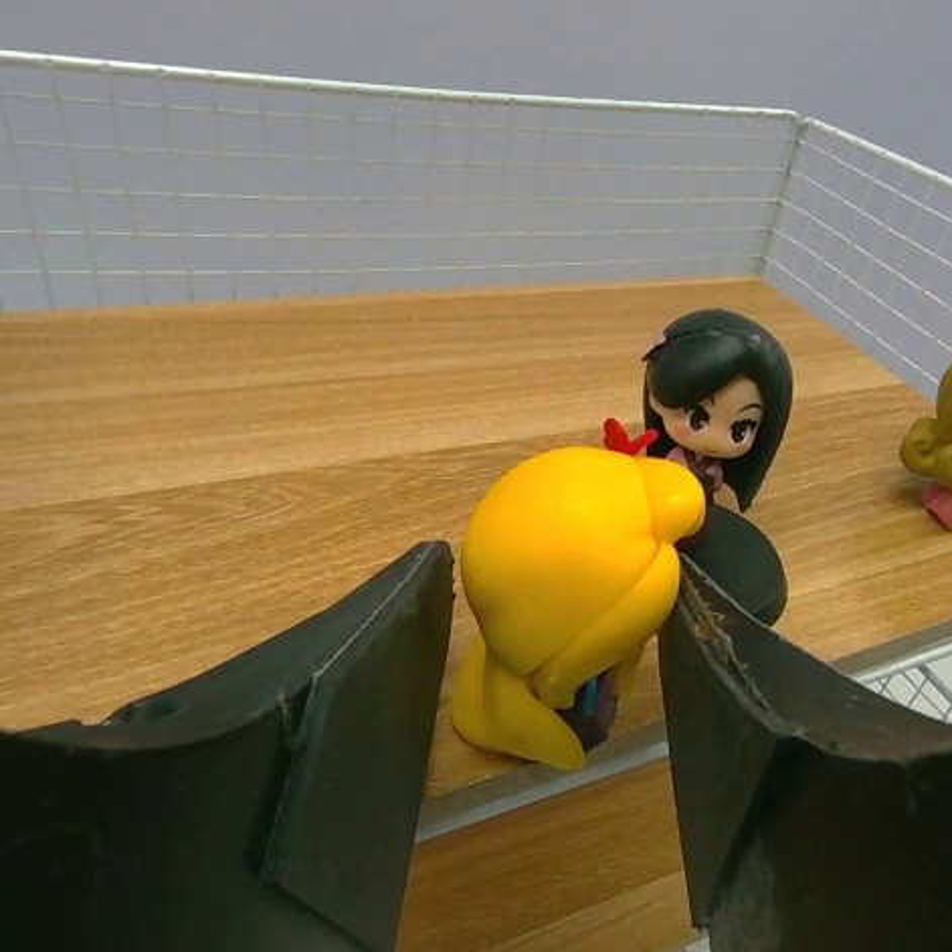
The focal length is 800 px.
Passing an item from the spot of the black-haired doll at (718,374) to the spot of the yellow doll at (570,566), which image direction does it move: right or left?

left

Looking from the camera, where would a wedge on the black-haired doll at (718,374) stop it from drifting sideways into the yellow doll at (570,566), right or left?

left

